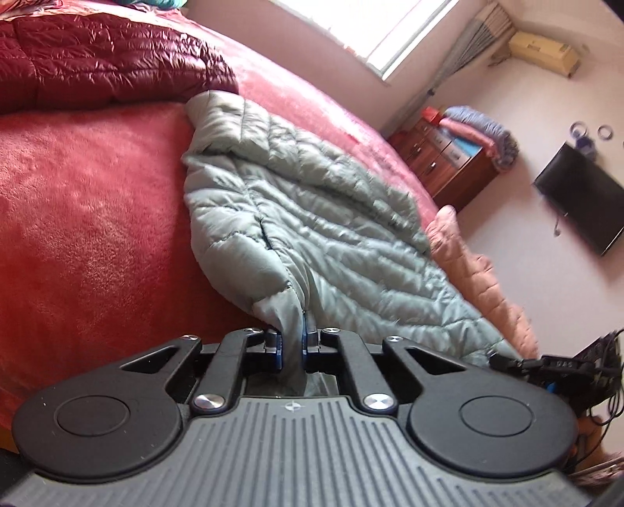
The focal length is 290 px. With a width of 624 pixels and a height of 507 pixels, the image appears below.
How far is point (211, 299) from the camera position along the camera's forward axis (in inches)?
7.88

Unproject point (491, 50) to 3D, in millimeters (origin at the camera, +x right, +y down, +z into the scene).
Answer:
(1821, -1854, 1742)

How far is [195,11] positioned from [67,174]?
8.060ft

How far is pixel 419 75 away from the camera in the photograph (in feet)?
6.933

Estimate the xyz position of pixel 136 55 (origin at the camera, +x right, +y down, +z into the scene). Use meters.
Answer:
(-0.210, -0.256, 0.275)

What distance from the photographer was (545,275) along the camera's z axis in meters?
1.132

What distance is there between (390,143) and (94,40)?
2.591 metres

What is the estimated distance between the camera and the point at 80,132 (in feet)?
0.706

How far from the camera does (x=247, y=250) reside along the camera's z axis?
0.553 ft

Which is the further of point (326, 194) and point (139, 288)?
point (326, 194)

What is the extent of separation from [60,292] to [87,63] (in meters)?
0.270

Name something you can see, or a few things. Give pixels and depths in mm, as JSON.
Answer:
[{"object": "maroon puffer", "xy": [97, 58], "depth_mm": 232}, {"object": "grey-green quilted jacket", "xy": [312, 218], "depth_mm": 315}]

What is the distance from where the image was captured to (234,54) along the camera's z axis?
0.885m

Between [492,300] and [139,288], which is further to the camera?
[492,300]

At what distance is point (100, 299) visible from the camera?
5.90 inches

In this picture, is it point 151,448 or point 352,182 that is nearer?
point 151,448

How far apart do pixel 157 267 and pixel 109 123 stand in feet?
0.663

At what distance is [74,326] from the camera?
0.428 feet
